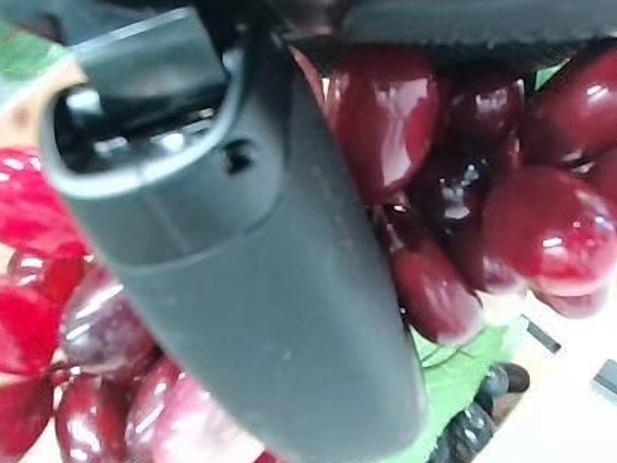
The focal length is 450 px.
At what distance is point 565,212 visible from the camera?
7.0cm

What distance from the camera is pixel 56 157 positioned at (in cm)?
5.5

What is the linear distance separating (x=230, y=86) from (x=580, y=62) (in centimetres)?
6.0

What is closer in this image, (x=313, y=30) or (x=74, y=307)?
(x=313, y=30)

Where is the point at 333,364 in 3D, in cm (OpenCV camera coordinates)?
(0.4, 2.1, 7.2)

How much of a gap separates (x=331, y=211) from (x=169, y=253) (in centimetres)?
2.1

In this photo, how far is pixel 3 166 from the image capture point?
0.100m

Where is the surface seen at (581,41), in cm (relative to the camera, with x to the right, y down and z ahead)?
(4.7, -3.3, 7.1)

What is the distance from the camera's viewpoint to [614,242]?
0.070 meters

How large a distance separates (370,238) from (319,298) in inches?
0.60

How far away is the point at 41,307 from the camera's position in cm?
10.7

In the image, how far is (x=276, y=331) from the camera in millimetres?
66

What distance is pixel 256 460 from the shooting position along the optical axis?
0.314 ft

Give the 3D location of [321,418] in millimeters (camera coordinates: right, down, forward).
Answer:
(2, 31, 78)

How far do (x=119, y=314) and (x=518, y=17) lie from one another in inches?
3.19

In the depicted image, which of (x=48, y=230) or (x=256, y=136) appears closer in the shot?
(x=256, y=136)

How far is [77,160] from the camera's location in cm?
5.5

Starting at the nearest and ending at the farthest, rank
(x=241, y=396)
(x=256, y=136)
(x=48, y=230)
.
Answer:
(x=256, y=136), (x=241, y=396), (x=48, y=230)

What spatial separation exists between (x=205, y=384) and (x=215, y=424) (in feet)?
0.055

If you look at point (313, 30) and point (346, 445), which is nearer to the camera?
point (313, 30)

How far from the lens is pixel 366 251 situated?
71 millimetres

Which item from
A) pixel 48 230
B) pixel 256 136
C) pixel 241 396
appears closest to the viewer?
pixel 256 136

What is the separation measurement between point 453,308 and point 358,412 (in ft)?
0.088
